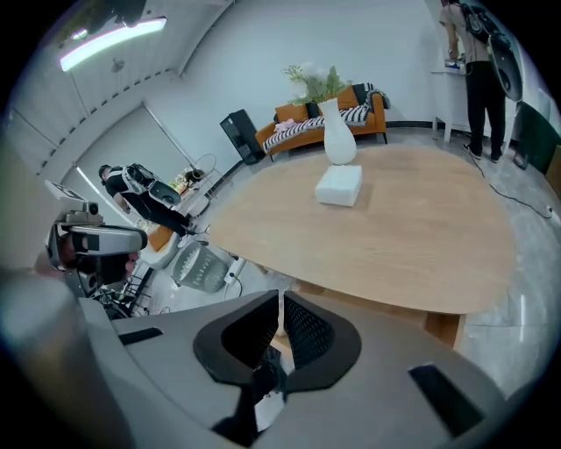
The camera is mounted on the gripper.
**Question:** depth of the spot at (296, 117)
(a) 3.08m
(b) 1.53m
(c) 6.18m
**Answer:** (b) 1.53m

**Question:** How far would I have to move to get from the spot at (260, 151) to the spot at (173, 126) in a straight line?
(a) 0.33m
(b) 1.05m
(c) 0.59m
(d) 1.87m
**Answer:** (d) 1.87m

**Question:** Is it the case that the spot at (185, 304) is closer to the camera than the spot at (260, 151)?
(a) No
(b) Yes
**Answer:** (b) Yes

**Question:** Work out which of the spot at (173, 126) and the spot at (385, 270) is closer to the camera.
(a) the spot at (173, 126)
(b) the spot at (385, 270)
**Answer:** (b) the spot at (385, 270)

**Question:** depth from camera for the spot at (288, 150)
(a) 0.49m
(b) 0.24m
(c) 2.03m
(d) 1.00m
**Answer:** (c) 2.03m

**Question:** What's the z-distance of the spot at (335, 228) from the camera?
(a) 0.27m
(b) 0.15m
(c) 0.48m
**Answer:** (a) 0.27m

